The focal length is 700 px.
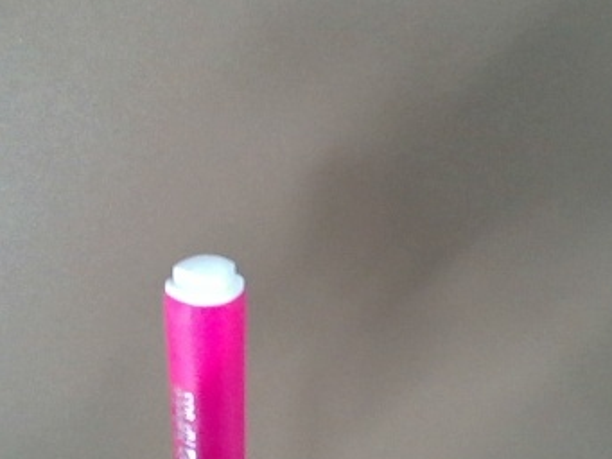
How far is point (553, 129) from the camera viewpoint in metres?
0.286

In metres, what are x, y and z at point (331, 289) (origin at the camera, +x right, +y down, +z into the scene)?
(0.010, 0.025, 0.288)

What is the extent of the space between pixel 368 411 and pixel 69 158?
164 mm

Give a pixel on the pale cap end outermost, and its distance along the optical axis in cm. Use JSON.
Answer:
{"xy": [205, 280], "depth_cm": 12.1}

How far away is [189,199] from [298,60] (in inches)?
2.68

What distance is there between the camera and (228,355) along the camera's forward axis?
125mm

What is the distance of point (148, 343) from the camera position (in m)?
0.283

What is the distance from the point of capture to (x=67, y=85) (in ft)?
0.849

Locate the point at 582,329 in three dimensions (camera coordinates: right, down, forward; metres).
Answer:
(0.120, 0.044, 0.307)

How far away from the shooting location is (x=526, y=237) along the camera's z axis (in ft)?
0.966

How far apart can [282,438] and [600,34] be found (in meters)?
0.209

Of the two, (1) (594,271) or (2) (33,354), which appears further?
(1) (594,271)

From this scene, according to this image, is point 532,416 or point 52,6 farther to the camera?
point 532,416

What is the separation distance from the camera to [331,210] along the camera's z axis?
281mm

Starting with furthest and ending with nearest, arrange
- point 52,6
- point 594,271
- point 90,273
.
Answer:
point 594,271
point 90,273
point 52,6

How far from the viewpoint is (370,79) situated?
0.273 metres

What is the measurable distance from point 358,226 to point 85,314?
0.383 ft

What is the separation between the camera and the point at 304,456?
0.992ft
